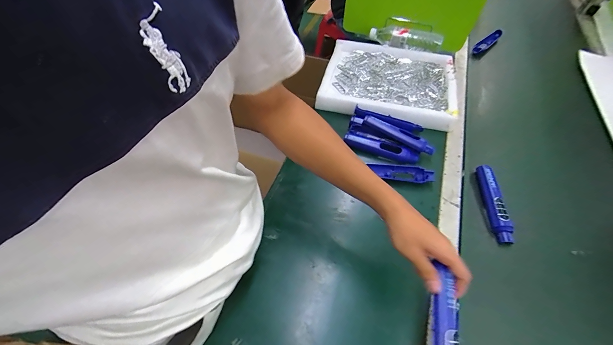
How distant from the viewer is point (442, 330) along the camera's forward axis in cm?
32.1

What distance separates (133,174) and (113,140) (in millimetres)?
31

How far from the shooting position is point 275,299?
1.473 ft

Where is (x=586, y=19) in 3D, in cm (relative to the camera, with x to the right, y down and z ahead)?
(118.6, -64.8, 113.7)

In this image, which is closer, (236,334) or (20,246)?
(20,246)

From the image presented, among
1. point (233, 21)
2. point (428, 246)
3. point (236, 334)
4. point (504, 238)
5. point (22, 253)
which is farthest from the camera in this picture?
point (504, 238)

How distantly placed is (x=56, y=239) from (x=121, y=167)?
58 millimetres

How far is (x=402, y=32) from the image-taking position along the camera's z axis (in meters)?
0.844

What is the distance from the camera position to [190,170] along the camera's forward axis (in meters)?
0.226

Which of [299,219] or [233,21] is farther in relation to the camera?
[299,219]

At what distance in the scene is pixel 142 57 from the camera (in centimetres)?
15.5

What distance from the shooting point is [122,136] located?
0.166m

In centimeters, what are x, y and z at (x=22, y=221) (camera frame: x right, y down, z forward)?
(-16.0, 2.7, 15.1)

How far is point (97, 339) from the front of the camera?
11.24 inches

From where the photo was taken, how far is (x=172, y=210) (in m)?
0.237

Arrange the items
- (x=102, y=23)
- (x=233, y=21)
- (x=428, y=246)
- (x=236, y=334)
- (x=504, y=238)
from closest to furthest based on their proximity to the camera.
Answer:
(x=102, y=23) < (x=233, y=21) < (x=428, y=246) < (x=236, y=334) < (x=504, y=238)

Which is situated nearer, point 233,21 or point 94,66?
point 94,66

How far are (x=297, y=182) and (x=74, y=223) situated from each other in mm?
437

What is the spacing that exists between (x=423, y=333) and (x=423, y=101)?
0.539m

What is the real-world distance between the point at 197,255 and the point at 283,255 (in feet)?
0.747

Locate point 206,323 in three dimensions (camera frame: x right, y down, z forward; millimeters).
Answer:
(-140, 212, 376)

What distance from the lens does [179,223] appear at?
0.827 feet

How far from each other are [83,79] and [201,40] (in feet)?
0.246
